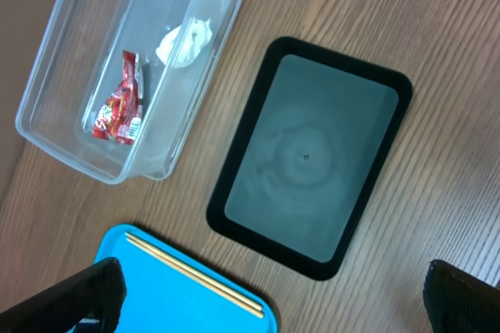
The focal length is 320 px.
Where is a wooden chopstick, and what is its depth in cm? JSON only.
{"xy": [211, 283], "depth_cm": 45.8}
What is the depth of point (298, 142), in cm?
43.2
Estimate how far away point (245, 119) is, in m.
0.448
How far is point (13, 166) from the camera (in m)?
0.548
